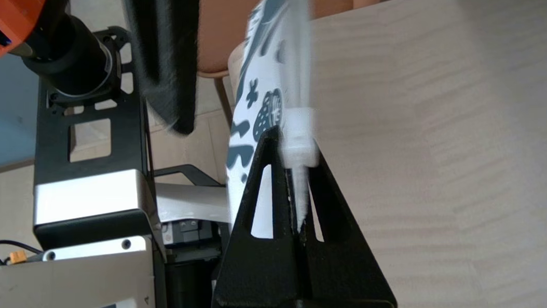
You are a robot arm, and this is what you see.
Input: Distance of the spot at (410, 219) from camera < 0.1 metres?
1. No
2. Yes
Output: 1
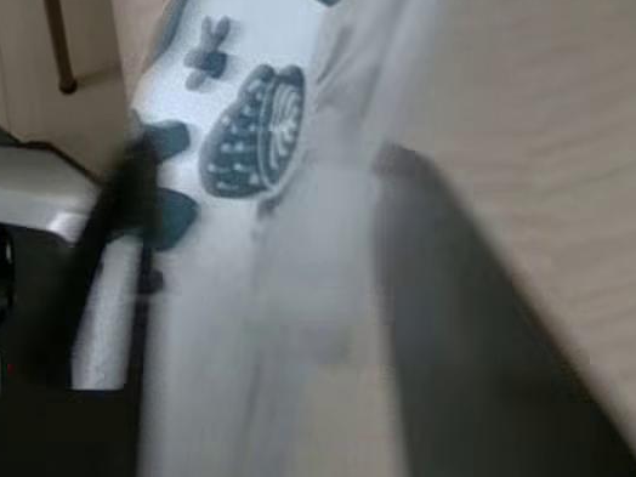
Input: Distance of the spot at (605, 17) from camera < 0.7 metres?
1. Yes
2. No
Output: 1
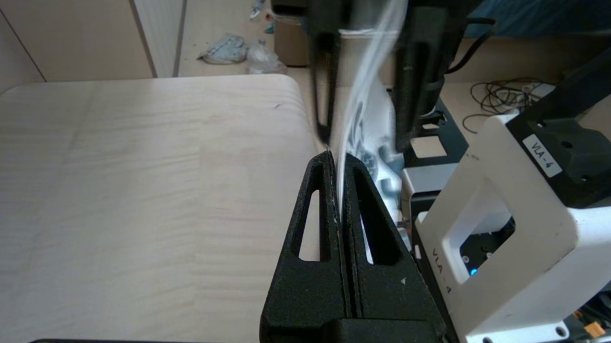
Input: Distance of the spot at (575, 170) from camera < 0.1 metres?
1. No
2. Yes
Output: 1
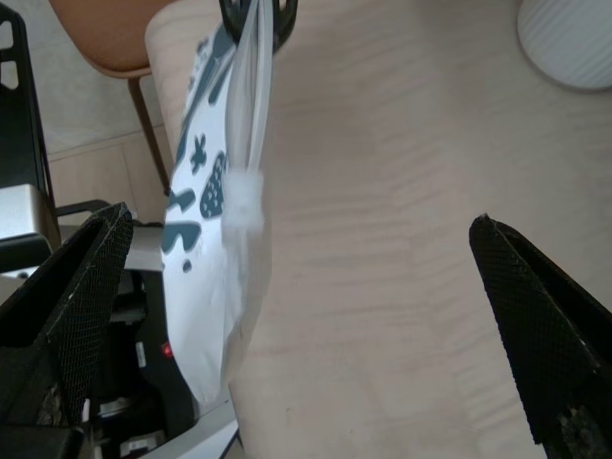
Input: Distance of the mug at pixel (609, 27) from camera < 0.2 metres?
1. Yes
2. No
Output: 2
